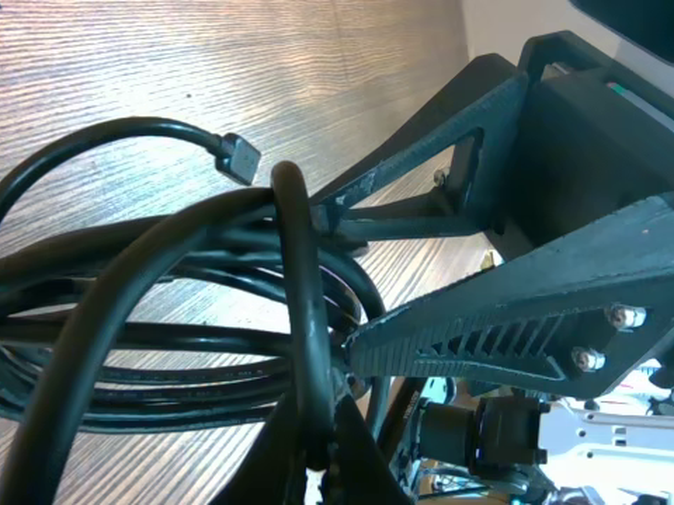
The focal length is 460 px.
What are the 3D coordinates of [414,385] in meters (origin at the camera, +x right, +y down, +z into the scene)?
(0.091, 0.156, 0.538)

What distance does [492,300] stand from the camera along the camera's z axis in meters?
0.099

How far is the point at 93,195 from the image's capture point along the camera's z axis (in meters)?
0.217

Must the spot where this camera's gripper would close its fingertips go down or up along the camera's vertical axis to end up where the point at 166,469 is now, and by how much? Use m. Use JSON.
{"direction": "down", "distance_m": 0.089}

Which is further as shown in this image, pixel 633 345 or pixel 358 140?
pixel 358 140

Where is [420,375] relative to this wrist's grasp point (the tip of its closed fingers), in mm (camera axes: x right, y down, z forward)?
(26, -2, 25)

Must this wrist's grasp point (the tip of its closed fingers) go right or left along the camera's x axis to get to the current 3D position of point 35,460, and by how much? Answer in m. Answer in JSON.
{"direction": "left", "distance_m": 0.036}

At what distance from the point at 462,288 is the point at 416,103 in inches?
20.82

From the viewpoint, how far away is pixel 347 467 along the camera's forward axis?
0.206 feet

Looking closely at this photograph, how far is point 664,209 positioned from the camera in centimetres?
9.6

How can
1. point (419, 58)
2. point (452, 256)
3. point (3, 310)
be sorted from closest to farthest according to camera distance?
1. point (3, 310)
2. point (419, 58)
3. point (452, 256)

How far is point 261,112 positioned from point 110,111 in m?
0.122

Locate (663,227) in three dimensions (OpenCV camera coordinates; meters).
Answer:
(0.066, -0.005, 0.095)

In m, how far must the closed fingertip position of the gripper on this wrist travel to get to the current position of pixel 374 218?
0.076

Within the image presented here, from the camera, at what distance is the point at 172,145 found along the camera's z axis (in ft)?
0.848

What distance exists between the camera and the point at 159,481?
24.9cm

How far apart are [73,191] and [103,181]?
0.054ft

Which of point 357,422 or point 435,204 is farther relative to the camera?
point 435,204

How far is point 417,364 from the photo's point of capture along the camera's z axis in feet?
0.375

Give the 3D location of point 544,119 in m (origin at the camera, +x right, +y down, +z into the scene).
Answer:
(0.059, -0.038, 0.132)

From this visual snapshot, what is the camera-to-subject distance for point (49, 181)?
19.9 centimetres

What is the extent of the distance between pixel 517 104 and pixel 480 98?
14 mm

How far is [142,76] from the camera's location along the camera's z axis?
241mm

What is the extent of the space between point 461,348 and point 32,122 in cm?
19.9

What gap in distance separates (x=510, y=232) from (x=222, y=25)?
9.19 inches

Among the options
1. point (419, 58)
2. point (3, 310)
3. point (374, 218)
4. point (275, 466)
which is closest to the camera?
point (275, 466)
